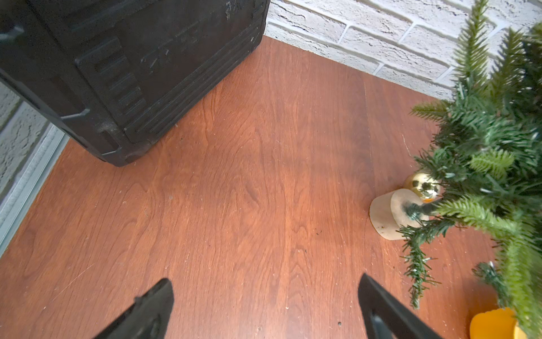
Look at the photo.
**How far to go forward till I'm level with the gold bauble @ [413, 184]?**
252 mm in the pointing direction.

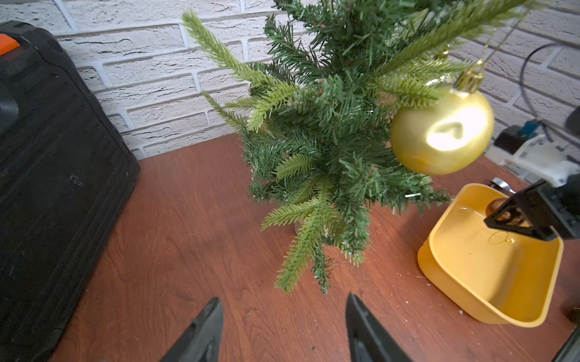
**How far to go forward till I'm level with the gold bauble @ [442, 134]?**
57 mm in the pointing direction.

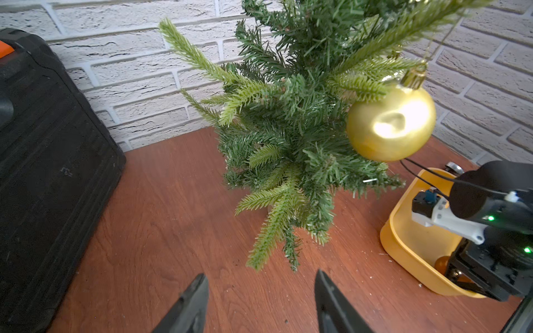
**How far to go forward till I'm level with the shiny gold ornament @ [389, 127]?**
58 mm in the pointing direction.

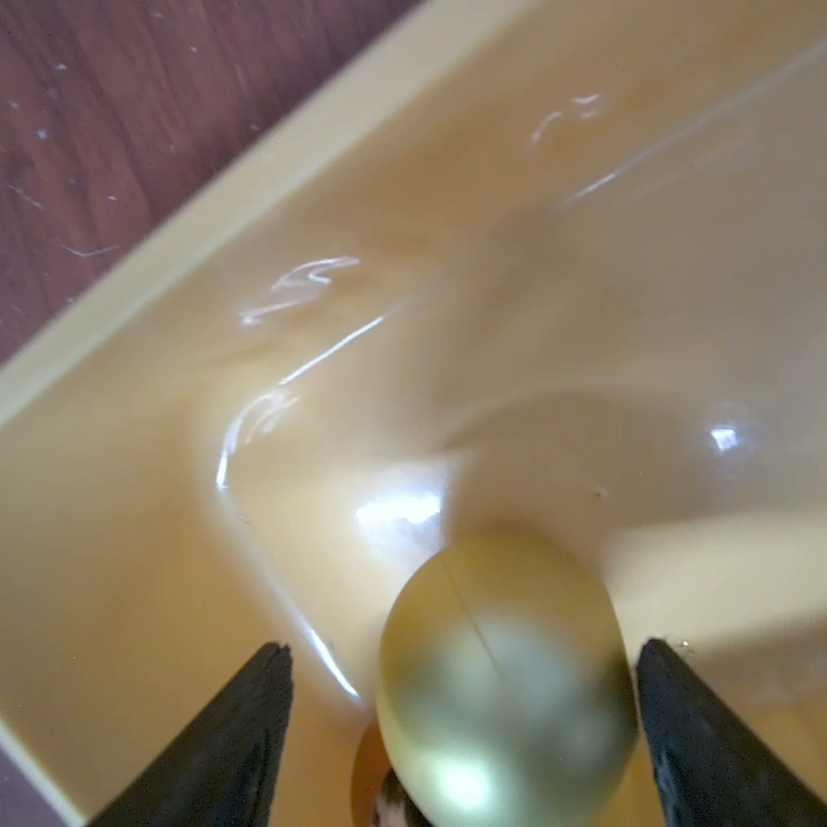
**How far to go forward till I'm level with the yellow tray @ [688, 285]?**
40 mm in the pointing direction.

